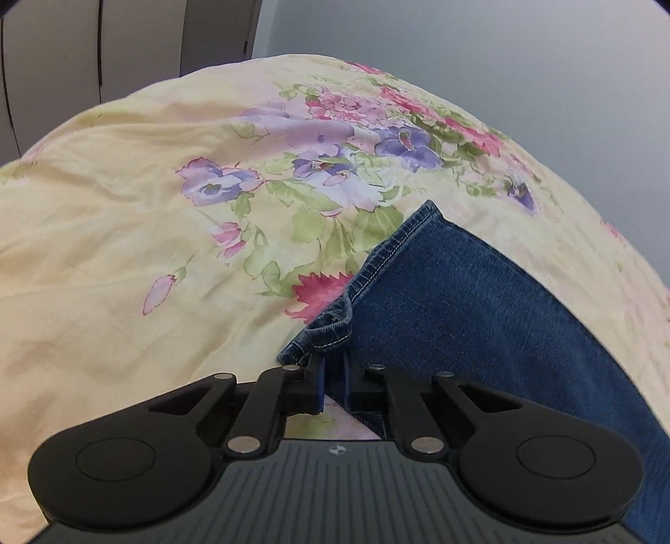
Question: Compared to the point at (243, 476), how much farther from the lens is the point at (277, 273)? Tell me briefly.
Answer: Just about 14 cm.

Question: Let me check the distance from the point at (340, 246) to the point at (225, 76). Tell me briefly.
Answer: Best guess: 28 cm.

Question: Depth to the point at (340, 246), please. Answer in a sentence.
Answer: The point at (340, 246) sits about 23 cm away.

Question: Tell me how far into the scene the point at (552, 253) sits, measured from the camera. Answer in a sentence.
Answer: I'd say 31 cm.

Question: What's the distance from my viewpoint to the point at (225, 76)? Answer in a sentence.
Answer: It's roughly 31 cm from the lens.

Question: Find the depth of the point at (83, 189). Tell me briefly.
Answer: About 18 cm from the camera.

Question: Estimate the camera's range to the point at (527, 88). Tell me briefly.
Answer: Estimated at 115 cm.

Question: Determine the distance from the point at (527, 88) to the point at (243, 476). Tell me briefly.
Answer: approx 179 cm

